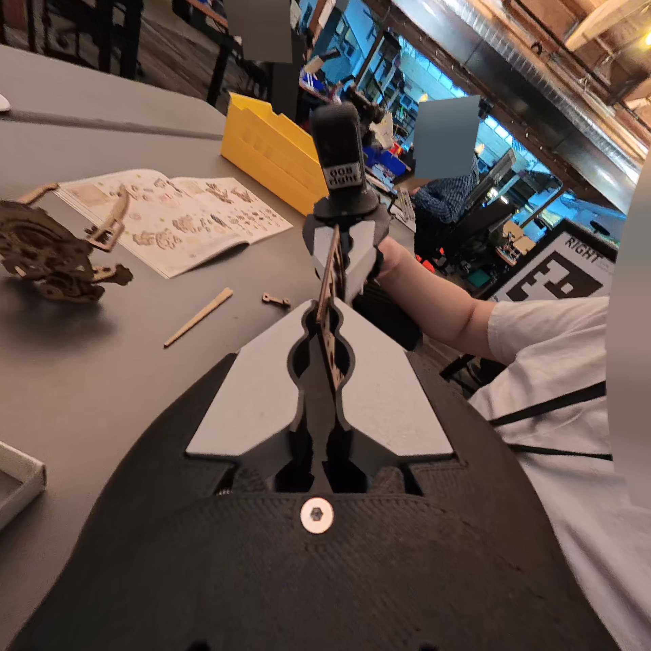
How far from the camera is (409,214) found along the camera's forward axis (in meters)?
1.44

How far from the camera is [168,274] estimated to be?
0.27 m

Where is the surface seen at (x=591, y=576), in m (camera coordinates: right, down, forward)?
(0.204, 0.193, 0.210)

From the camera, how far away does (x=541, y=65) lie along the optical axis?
4110 millimetres

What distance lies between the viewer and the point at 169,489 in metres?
0.06

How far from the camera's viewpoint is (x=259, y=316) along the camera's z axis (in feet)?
1.00

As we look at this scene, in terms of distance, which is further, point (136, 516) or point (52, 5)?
point (52, 5)

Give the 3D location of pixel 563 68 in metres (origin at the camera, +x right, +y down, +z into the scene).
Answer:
(3.594, -3.881, 4.133)

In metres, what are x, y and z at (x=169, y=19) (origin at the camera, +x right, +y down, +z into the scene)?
(-2.582, -5.045, 4.508)

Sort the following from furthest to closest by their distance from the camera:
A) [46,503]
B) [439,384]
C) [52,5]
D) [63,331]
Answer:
[52,5], [63,331], [46,503], [439,384]

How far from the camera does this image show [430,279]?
456 mm

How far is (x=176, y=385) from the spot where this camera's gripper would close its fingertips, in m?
0.14

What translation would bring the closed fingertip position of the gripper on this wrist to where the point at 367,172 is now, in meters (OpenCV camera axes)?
(0.258, -0.926, 1.524)

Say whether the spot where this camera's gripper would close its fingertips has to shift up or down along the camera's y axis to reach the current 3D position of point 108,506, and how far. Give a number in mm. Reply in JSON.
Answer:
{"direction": "down", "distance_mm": 51}

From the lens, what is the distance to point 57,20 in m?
2.20

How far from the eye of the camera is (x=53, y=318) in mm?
189

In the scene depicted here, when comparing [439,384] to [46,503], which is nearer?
[439,384]

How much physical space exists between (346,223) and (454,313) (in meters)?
0.28

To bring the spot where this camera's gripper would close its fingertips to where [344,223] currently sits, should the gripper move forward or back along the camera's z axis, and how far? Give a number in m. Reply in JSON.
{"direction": "forward", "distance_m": 0.140}

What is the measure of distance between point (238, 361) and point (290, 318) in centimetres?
3.0

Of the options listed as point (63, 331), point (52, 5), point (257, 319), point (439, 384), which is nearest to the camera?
point (439, 384)

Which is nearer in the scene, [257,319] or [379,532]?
[379,532]

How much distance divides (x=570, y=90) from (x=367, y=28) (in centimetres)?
358.0

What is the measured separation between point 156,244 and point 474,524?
332mm

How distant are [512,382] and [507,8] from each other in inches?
253.07

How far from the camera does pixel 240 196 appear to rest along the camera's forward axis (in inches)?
18.70

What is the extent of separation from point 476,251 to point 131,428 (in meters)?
4.59
